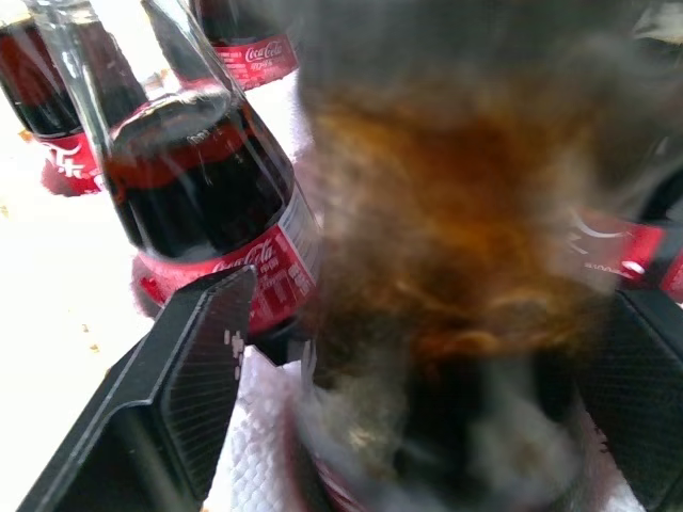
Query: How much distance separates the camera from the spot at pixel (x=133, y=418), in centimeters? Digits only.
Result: 5.7
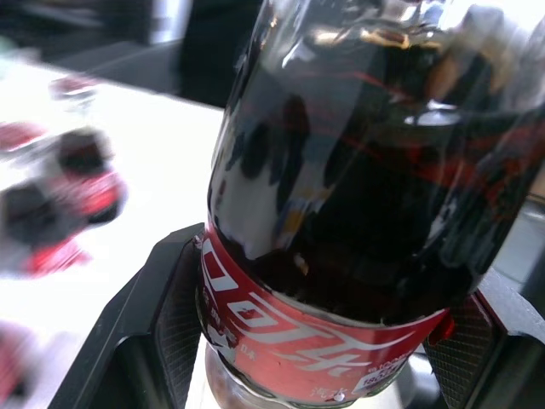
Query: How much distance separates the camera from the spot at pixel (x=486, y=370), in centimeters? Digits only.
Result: 6.1
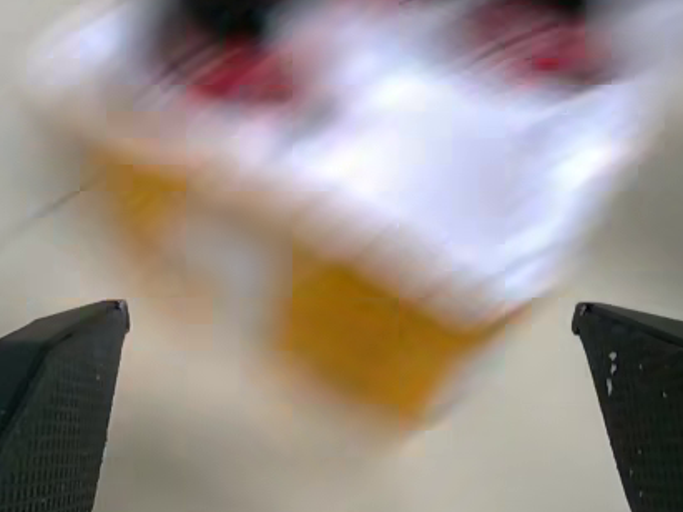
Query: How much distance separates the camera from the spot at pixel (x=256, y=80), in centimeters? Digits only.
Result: 20.9
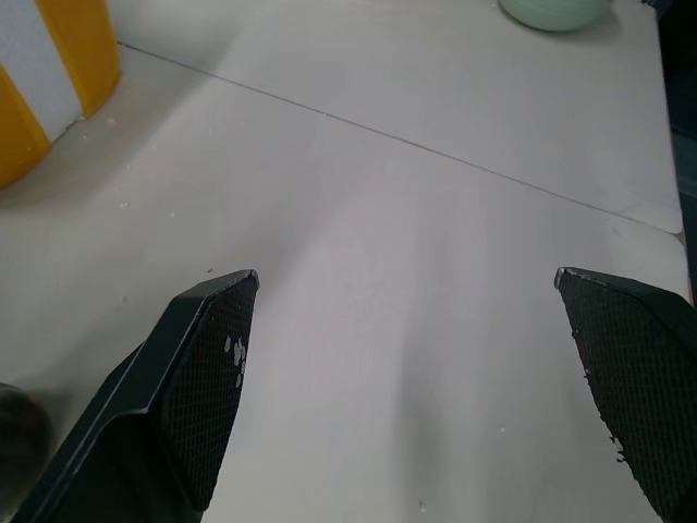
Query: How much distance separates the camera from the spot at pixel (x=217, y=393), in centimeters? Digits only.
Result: 7.4
